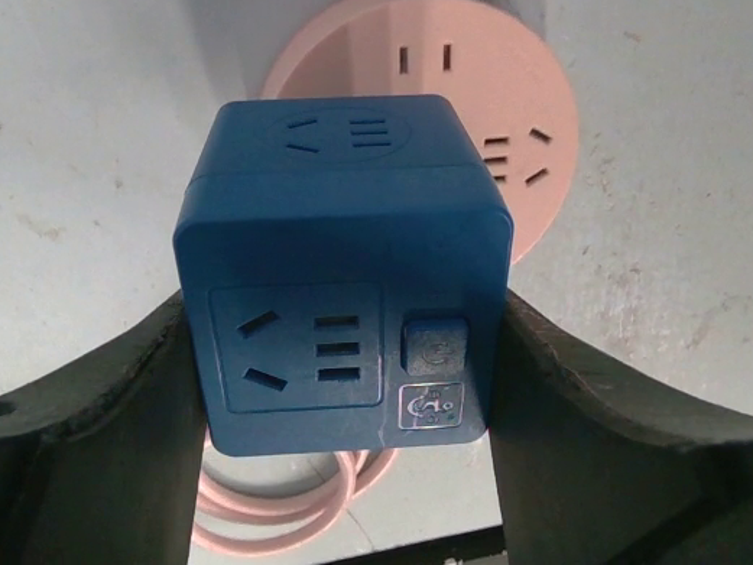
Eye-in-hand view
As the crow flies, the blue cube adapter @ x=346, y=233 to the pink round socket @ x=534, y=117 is 106 millimeters.
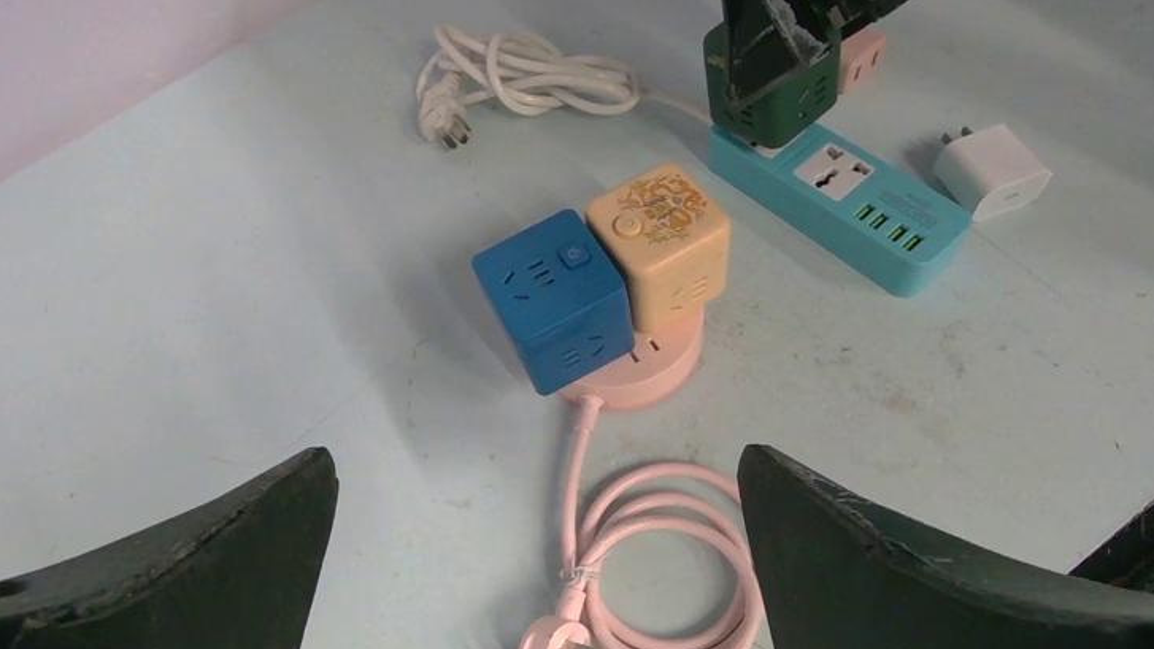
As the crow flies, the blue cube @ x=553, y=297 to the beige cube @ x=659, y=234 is 60 millimeters.
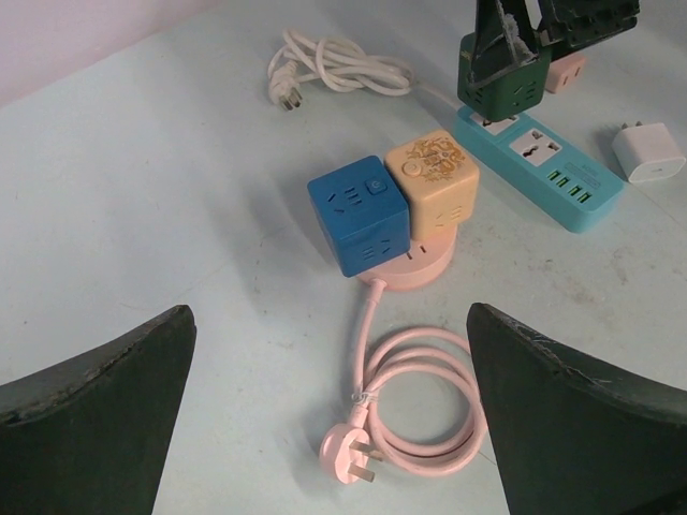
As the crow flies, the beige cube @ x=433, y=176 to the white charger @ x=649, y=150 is 211 millimeters.
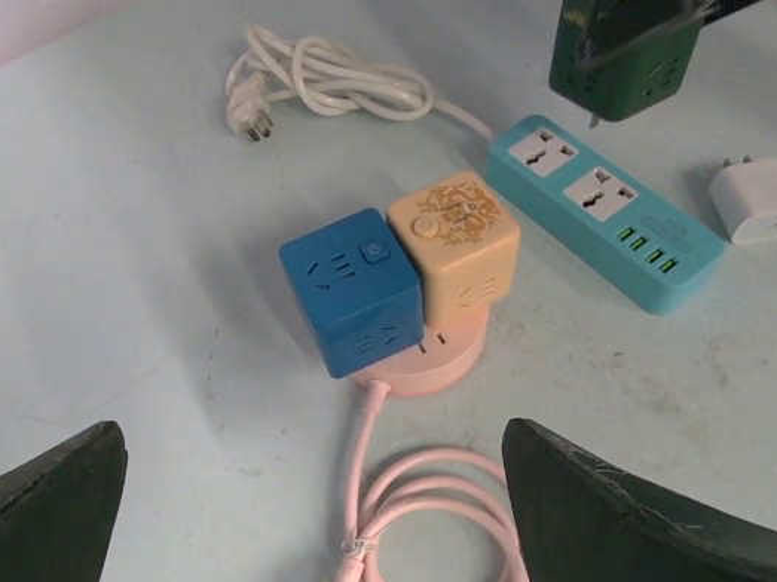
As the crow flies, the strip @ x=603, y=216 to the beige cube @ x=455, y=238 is 125 millimeters.
